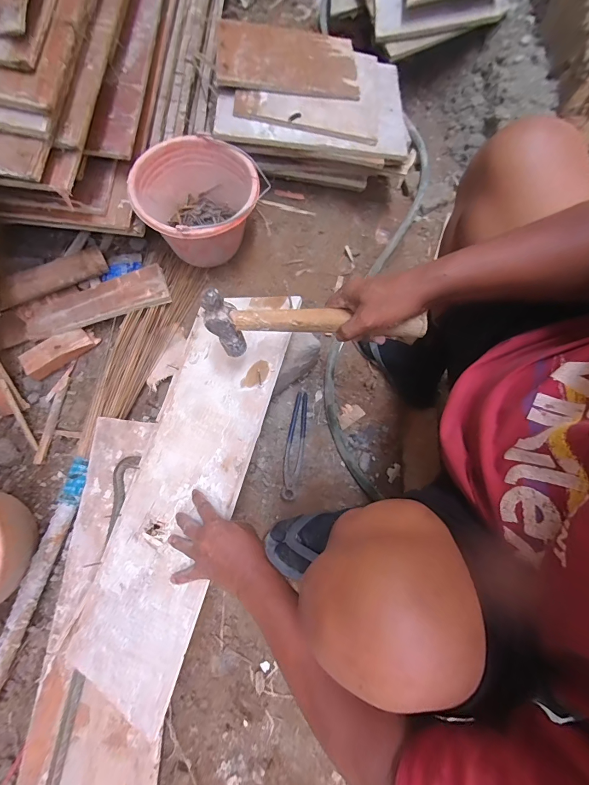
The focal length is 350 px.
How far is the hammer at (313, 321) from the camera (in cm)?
46.1
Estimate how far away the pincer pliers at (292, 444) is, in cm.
74.4
